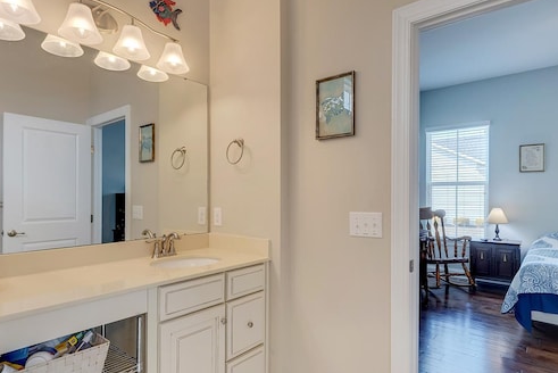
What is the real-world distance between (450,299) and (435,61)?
9.58 ft

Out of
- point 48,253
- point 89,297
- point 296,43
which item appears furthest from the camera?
point 296,43

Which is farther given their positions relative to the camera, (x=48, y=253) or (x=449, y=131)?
(x=449, y=131)

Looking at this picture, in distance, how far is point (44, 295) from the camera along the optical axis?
3.64ft

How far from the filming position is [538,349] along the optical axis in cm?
270

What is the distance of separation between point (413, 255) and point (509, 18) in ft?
9.29

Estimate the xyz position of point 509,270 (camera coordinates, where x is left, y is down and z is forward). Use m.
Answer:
(-2.98, 1.09, 4.25)

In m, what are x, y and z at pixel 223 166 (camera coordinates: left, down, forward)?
(0.37, -0.13, 2.16)

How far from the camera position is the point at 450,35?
3430 millimetres

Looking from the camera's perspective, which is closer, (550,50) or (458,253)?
(550,50)

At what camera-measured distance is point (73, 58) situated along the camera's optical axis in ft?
5.33

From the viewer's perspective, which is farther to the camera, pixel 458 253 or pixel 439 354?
pixel 458 253

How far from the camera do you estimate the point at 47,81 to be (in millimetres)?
1546

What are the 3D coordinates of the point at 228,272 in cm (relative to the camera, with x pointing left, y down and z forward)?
(25, 43, 162)

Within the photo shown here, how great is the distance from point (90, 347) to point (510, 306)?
3369 millimetres

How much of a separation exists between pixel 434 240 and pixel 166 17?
4.13m

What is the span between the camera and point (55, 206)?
5.06 feet

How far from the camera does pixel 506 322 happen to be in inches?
129

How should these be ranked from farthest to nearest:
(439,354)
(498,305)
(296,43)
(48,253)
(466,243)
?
1. (466,243)
2. (498,305)
3. (439,354)
4. (296,43)
5. (48,253)

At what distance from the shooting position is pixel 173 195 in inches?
81.3

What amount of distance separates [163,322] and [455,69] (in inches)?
182

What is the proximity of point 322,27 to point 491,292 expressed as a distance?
4.17 m

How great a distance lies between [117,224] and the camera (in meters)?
1.78
